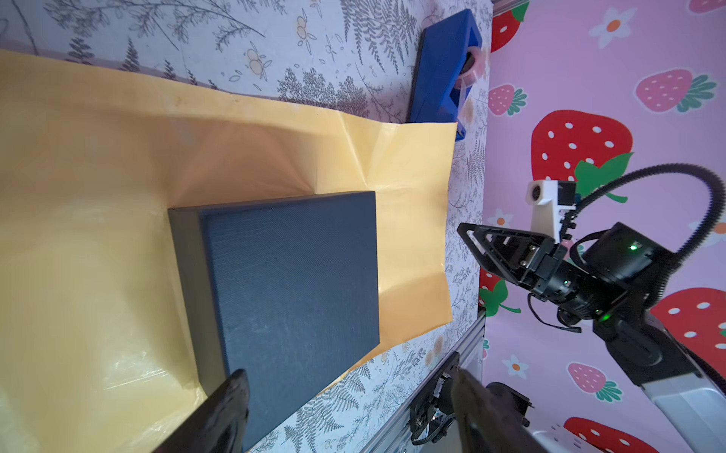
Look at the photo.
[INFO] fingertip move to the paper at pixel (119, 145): 13.5 cm to the left, 6.7 cm up and 9.7 cm forward
